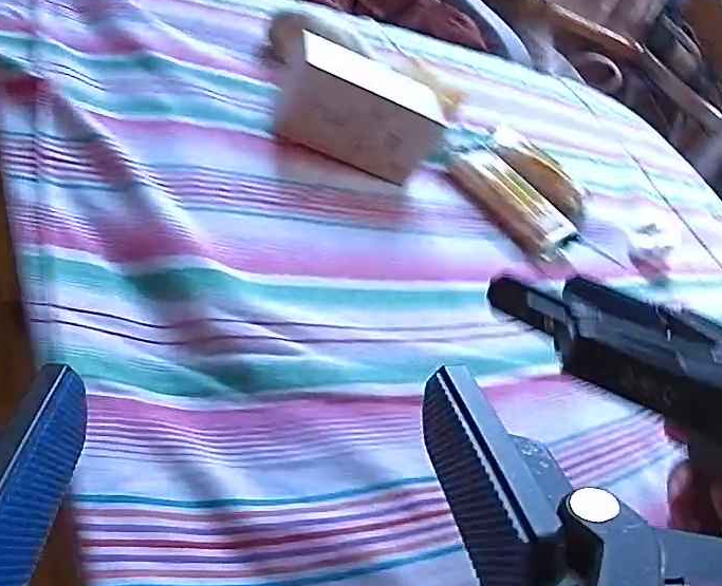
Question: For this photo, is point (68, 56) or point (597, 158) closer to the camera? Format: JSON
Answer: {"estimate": "point (68, 56)"}

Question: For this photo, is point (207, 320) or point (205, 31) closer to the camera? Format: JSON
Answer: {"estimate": "point (207, 320)"}

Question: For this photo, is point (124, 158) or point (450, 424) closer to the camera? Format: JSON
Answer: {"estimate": "point (450, 424)"}

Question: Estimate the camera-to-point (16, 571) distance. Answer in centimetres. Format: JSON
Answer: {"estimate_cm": 7.7}

